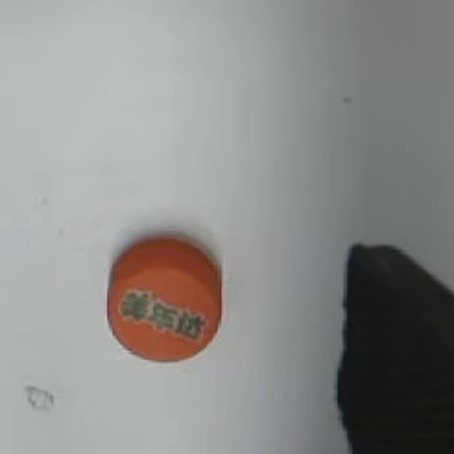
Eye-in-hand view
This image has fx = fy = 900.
<question>I need the width of the orange label. Report lengths in centimetres.</question>
<answer>2.7</answer>
<question>From where this photo was taken, how far away is the orange label (centimetres)?</question>
<answer>22.2</answer>
